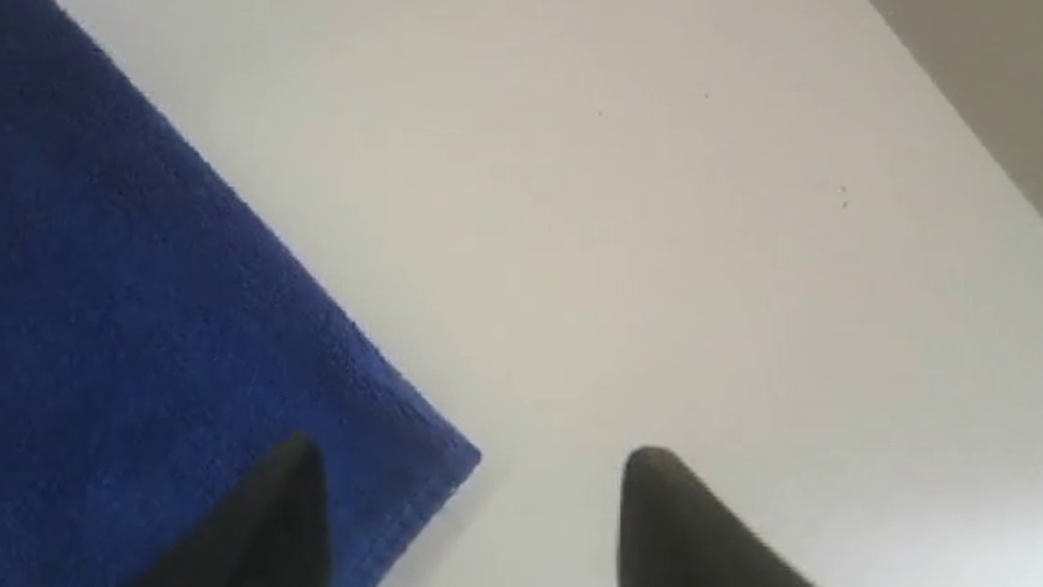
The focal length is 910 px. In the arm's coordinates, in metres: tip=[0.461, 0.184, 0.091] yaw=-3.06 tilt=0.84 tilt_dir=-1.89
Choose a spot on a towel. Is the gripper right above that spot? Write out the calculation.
Towel: at (109, 338)
Going straight down, the gripper lands at: (300, 569)
Offset right in the image: about -0.045 m
Offset up in the image: about 0.041 m
Image right, in the arm's axes = (cos(yaw), sin(yaw)) = (cos(-3.06), sin(-3.06)) = (-0.997, -0.082)
Image up, in the arm's axes = (-sin(yaw), cos(yaw)) = (0.082, -0.997)
Move = offset right * image right + offset up * image up = -0.045 * (-0.997, -0.082) + 0.041 * (0.082, -0.997) = (0.048, -0.037) m
New position = tip + move = (0.461, 0.184) + (0.048, -0.037) = (0.509, 0.147) m
Length of the move = sqrt(0.048^2 + (-0.037)^2) = 0.061 m
Lined up (within 0.02 m)? 0.061 >= 0.02, so no
